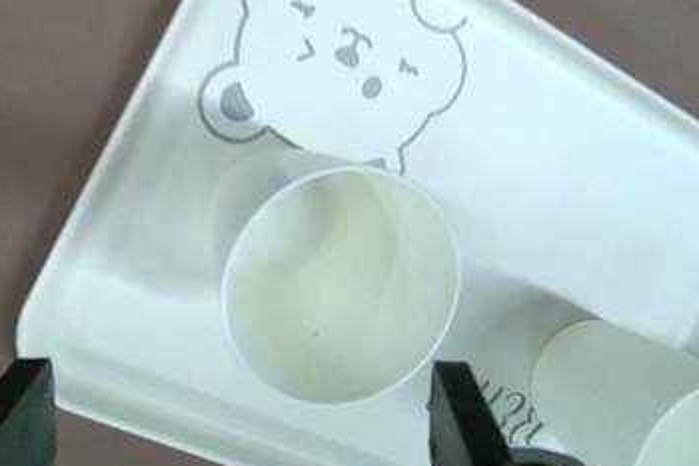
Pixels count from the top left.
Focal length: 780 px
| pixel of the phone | not in frame |
